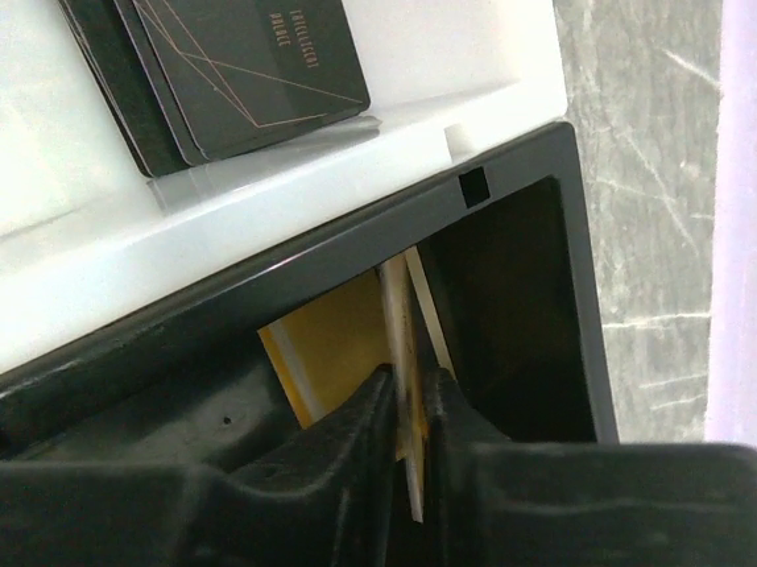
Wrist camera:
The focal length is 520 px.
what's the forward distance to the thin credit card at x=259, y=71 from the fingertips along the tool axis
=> Approx. 53 mm.
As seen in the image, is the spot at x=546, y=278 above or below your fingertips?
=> In the image, the spot at x=546, y=278 is above the fingertips.
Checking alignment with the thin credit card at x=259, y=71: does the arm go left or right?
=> My answer: left.
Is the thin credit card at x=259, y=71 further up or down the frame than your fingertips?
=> The thin credit card at x=259, y=71 is further up in the frame.
